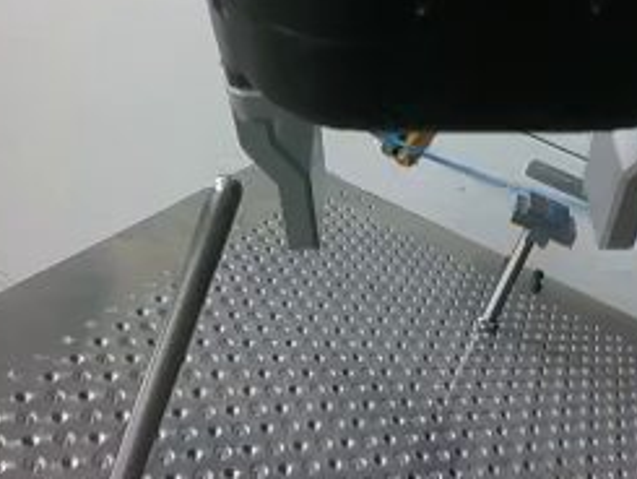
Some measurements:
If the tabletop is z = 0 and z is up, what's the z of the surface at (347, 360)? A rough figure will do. Relative to the tabletop, the height of the surface at (347, 360) is 0 cm.
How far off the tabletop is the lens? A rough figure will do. The camera is 28 cm above the tabletop.
